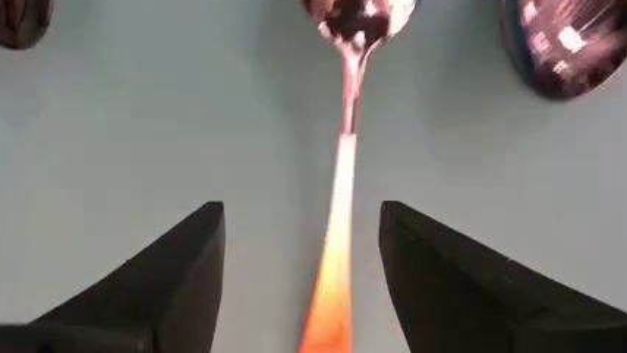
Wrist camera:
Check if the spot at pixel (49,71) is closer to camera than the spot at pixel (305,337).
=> yes
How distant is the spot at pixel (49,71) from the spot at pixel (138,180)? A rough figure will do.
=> about 2 inches
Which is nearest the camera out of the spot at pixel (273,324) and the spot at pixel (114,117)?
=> the spot at pixel (114,117)
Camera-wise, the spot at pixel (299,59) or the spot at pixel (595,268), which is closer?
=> the spot at pixel (299,59)
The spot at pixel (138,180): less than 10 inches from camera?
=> yes
